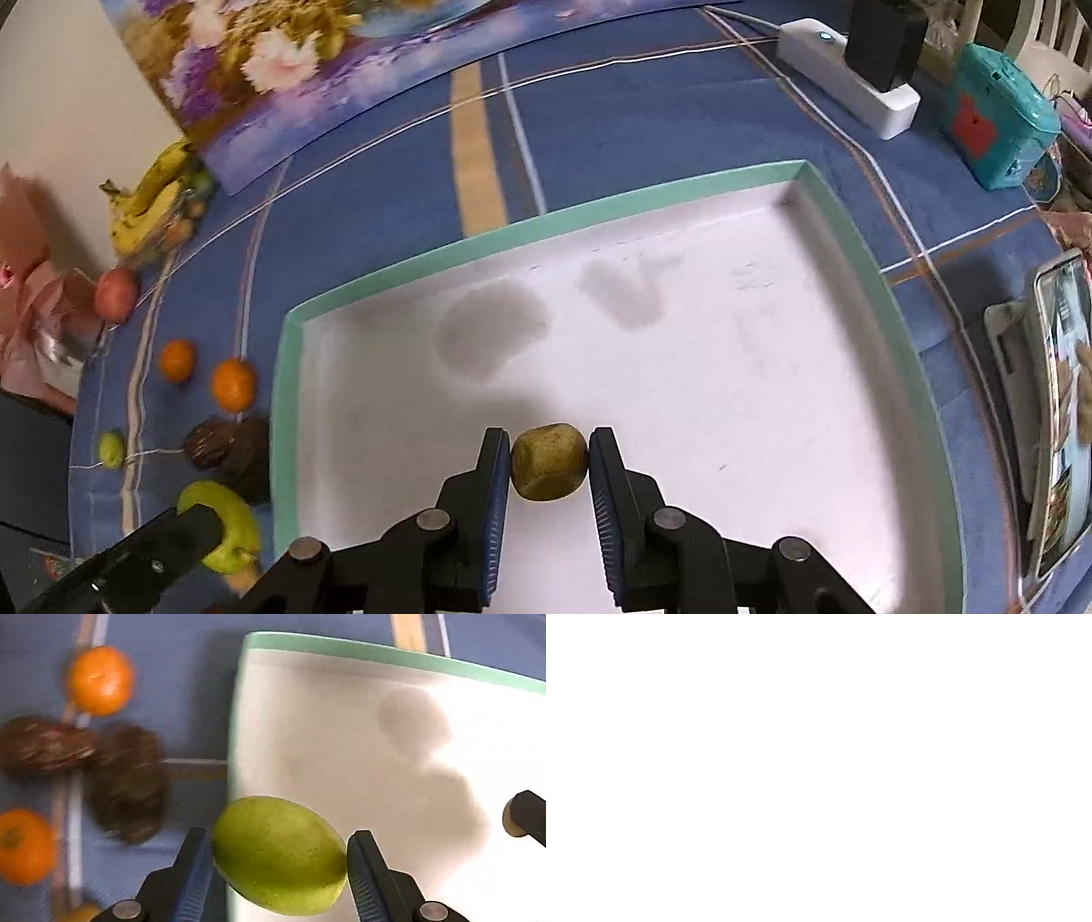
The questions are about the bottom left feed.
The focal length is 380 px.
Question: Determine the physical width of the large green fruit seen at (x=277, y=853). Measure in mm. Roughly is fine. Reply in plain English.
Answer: The physical width of the large green fruit seen at (x=277, y=853) comes out to 47mm.

